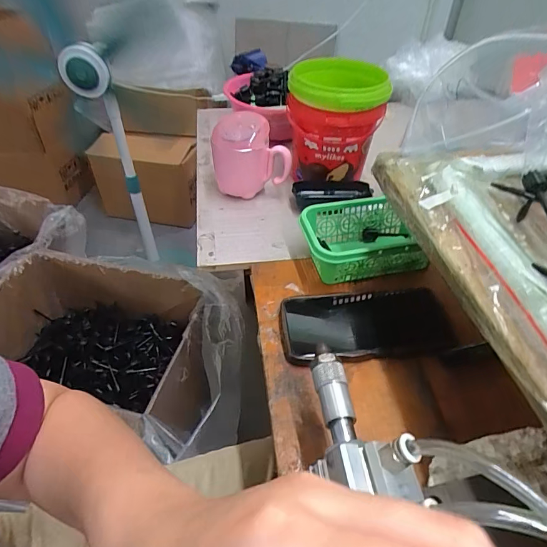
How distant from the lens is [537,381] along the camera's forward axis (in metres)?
0.197

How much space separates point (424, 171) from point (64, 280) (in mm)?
828

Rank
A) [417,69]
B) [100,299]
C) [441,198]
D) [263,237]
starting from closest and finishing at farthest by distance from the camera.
1. [441,198]
2. [263,237]
3. [417,69]
4. [100,299]

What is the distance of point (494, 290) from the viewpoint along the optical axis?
23.5 cm

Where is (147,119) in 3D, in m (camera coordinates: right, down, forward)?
(-0.354, -0.433, 1.076)

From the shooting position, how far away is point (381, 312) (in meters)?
0.405

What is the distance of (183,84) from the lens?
1527mm

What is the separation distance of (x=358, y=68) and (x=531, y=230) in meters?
0.382

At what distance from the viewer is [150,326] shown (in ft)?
2.934

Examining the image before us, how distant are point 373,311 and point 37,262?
786mm

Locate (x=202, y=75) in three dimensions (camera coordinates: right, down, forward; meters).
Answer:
(-0.274, -0.764, 1.478)

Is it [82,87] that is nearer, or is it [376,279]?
[376,279]

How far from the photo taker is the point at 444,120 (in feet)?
1.794

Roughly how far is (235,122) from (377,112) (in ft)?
0.607

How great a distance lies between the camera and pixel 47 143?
62.75 inches

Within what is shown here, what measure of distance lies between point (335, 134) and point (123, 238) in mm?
1374

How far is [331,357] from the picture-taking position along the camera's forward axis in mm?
280

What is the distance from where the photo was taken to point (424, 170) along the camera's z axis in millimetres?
337

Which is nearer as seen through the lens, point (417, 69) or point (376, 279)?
point (376, 279)

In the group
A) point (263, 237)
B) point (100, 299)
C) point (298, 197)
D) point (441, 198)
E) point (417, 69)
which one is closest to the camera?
point (441, 198)

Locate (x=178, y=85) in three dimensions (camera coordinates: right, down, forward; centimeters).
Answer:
(-37.9, -75.5, 153.4)

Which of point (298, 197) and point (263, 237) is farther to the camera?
point (298, 197)

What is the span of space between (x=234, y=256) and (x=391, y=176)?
21.0cm
